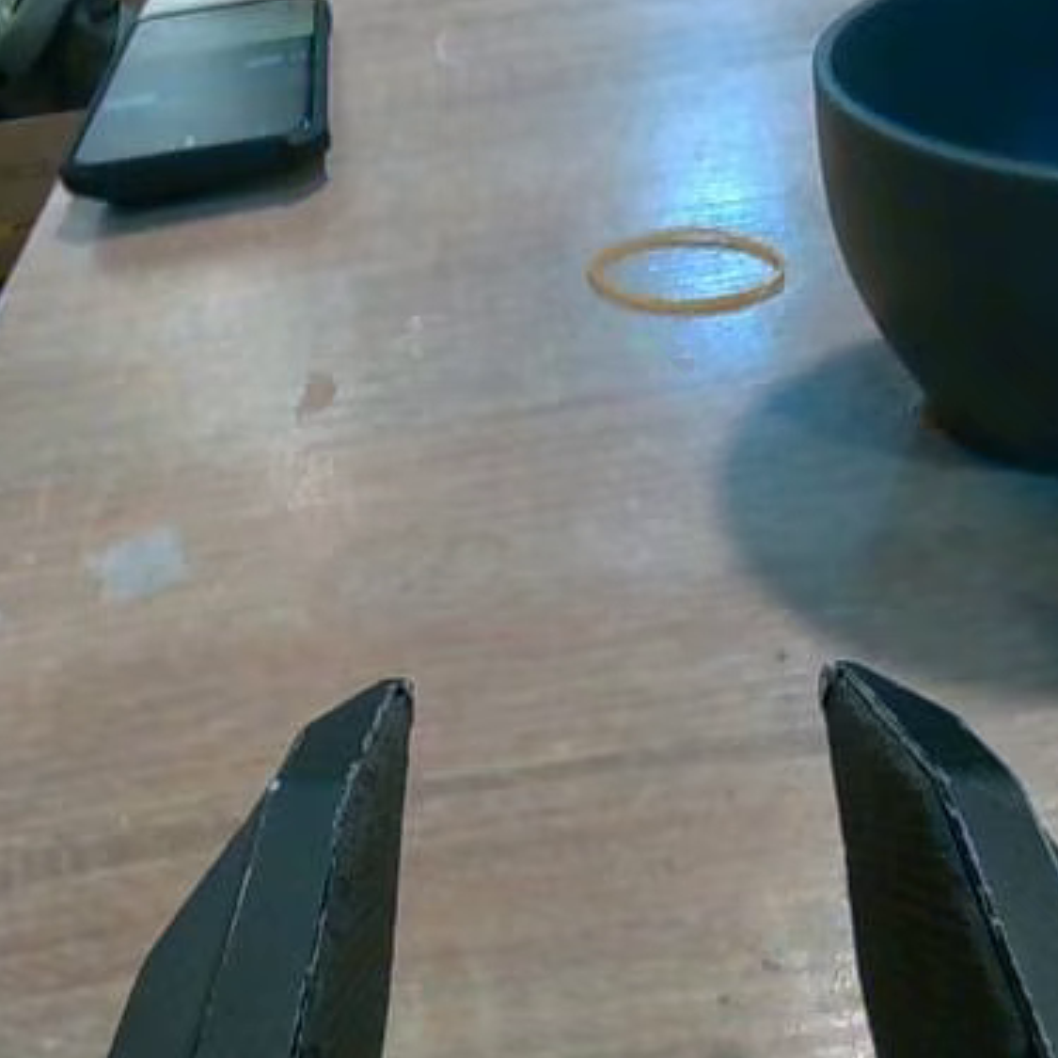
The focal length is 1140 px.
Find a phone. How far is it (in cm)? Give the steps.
Position in the image: (235, 105)
Endpoints: (85, 120), (324, 82)
Size in the image = √((324 - 85)² + (120 - 82)²) = 242 px
Actual size ≈ 7.6 cm
Depth = focal length · actual size / size in the image = 1140 · 7.6 / 242 = 35.8 cm
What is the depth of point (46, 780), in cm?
18.1
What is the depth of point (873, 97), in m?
0.198
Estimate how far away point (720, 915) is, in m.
0.147
